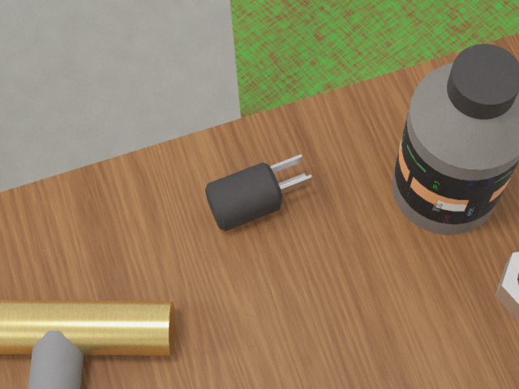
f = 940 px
Q1. I want to know how far the bottle at (460, 142) is from the camera. A rough figure will do. Tell me briefly.
A1. Somewhere near 0.41 meters.

Q2. please estimate depth for the plug at (250, 193)
A rough figure will do. Tell me briefly.
A2. Depth: 0.47 meters.

Q3. I'd like to know the distance between the bottle at (460, 142) and the spot at pixel (156, 316). A rough figure will do. Tell me briefly.
A3. About 0.16 meters.

Q4. Is the spot at pixel (460, 151) nearer the camera than the spot at pixel (158, 179) is? Write 1 for yes and 0 for no.
A4. 1

Q5. Estimate the true distance between the spot at pixel (158, 179) and the plug at (250, 193). A rough figure will do. Tell me briefly.
A5. It's about 0.06 meters.

